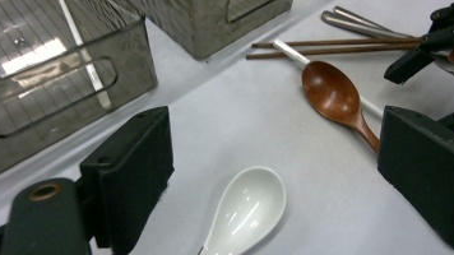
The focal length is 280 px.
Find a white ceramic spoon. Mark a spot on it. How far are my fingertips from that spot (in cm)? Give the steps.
Where the fingertips would meet: at (277, 120), depth ≈ 11.4 cm
White ceramic spoon: at (249, 211), depth ≈ 19.1 cm
Ahead = object depth - fingertip depth = 19.1 - 11.4 = 7.7 cm
Right of the fingertips ≈ -1.3 cm
Down from the fingertips ≈ 6.8 cm
Total distance = sqrt(ahead^2 + right^2 + down^2) = sqrt(7.7^2 + (-1.3)^2 + 6.8^2) = 10.4 cm
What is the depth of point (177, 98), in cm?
25.3
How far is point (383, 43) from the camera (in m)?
0.31
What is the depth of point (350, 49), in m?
0.30
